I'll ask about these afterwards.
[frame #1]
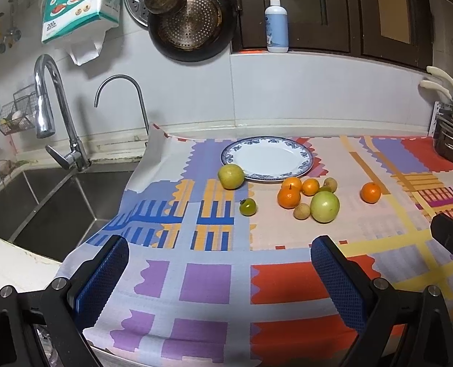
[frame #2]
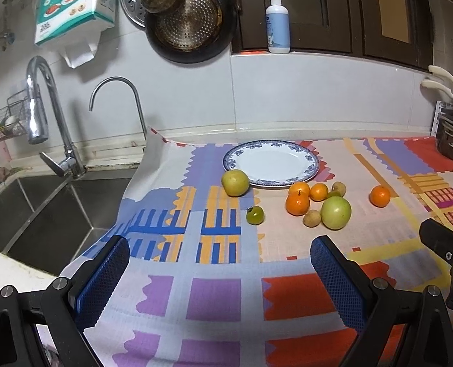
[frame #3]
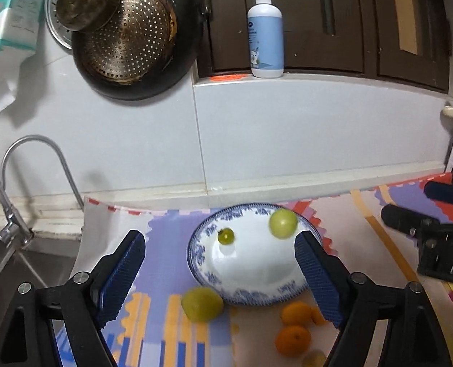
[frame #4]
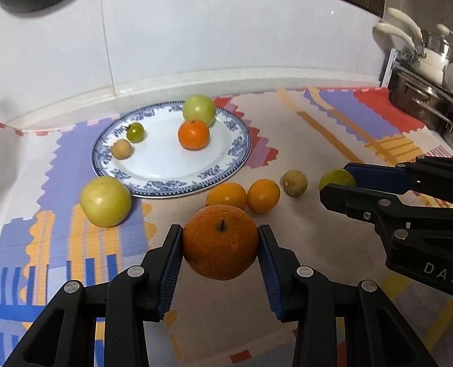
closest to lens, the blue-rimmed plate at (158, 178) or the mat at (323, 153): The blue-rimmed plate.
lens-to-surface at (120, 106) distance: 34 centimetres.
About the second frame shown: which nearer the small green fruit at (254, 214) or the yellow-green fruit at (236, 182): The small green fruit.
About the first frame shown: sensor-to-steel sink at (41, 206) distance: 45 centimetres.
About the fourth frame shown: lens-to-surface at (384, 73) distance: 48 centimetres.
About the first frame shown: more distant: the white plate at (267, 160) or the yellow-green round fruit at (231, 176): The white plate.
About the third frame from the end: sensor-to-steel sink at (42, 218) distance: 44 centimetres.
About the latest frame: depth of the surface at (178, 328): 14 centimetres.
